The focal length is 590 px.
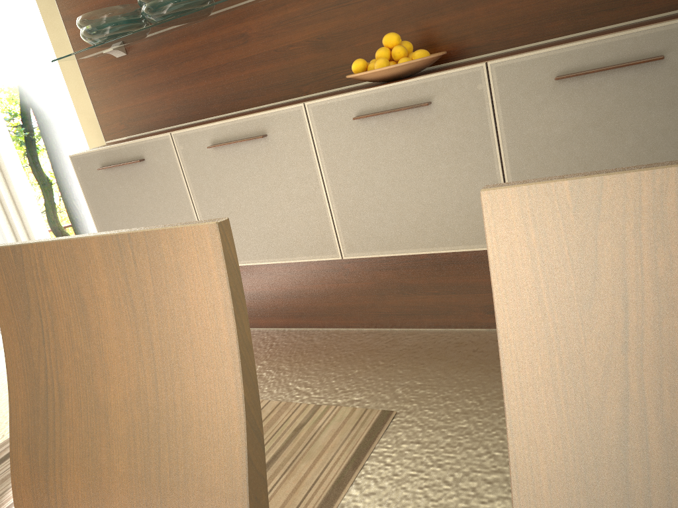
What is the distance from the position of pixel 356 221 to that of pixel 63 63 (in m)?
1.86

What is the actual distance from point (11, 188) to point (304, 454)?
9.20 feet

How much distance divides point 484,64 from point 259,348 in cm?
163

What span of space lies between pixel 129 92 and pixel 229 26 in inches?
26.1

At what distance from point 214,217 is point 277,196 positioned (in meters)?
0.33

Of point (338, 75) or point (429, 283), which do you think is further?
point (429, 283)

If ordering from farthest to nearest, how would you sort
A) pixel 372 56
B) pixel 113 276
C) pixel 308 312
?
pixel 308 312
pixel 372 56
pixel 113 276

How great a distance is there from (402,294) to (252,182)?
79 centimetres

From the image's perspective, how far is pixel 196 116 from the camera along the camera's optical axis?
8.59 feet

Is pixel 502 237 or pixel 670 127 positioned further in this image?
pixel 670 127

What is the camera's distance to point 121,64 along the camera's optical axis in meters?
2.70

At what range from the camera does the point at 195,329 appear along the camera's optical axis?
0.54 metres

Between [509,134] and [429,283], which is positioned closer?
[509,134]

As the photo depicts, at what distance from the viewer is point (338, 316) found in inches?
106

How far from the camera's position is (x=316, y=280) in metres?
2.66

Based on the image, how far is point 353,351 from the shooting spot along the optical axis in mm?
2461

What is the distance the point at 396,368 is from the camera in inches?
88.3

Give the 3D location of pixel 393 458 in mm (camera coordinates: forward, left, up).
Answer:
(1748, -163, -608)

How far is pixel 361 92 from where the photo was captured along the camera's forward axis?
6.11 feet

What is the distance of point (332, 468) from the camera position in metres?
1.77

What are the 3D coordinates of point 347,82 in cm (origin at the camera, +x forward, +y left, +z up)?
(224, -3, 65)

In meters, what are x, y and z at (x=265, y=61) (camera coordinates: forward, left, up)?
(2.36, 0.30, 0.77)

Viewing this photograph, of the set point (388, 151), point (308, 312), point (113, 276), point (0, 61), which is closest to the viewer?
point (113, 276)
